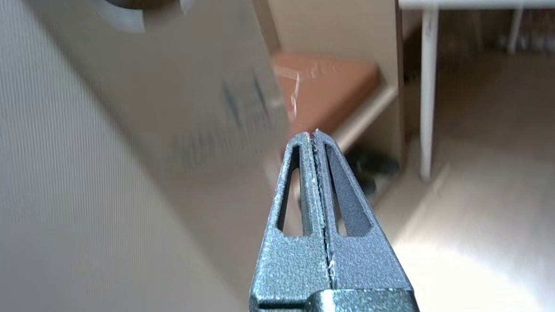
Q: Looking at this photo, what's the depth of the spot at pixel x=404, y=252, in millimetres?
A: approx. 1012 millimetres
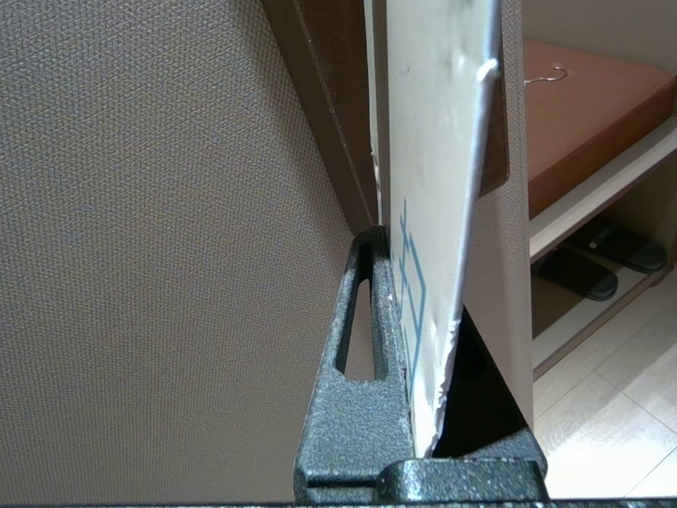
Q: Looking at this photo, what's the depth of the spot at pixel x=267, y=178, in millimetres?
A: approx. 175 millimetres
